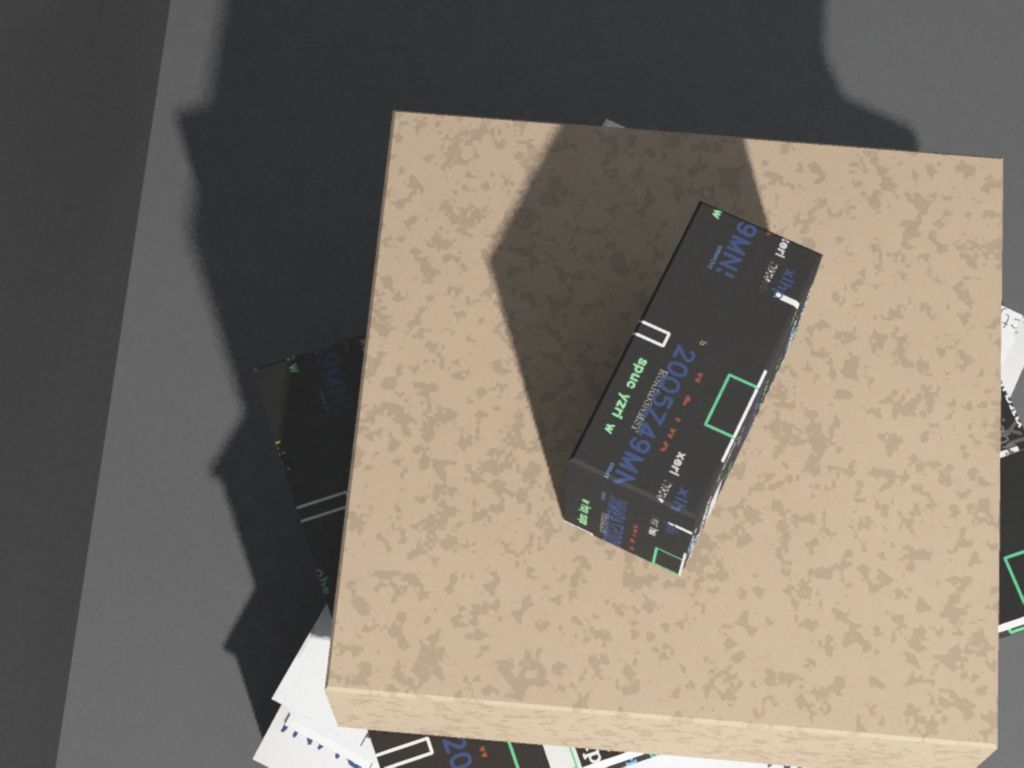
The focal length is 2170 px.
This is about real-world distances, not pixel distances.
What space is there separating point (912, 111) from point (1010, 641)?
170 mm

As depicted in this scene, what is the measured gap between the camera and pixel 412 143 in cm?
53.0

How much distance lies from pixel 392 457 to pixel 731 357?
0.088 metres

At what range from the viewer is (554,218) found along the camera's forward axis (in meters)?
0.523

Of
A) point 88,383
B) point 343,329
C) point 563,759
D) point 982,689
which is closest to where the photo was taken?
point 982,689

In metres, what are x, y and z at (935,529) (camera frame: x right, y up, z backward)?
(0.097, -0.033, -0.496)

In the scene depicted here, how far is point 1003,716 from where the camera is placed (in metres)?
0.614

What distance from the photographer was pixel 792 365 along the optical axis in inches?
20.07

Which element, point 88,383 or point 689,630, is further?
point 88,383

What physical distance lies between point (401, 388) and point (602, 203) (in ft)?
0.221

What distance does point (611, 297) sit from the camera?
0.516m

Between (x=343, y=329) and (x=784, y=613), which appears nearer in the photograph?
(x=784, y=613)

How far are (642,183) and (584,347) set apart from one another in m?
0.045

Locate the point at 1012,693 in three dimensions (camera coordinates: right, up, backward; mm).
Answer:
(142, -88, -616)

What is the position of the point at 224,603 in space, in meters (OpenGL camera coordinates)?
(-0.083, -0.063, -0.625)

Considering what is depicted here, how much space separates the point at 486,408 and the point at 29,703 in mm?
159

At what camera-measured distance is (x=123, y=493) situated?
2.089 ft

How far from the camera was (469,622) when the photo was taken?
488 millimetres

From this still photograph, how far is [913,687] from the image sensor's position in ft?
1.586

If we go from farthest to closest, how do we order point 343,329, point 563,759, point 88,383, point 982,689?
1. point 343,329
2. point 88,383
3. point 563,759
4. point 982,689

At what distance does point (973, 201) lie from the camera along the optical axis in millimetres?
524

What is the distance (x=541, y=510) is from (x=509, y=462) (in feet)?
0.045
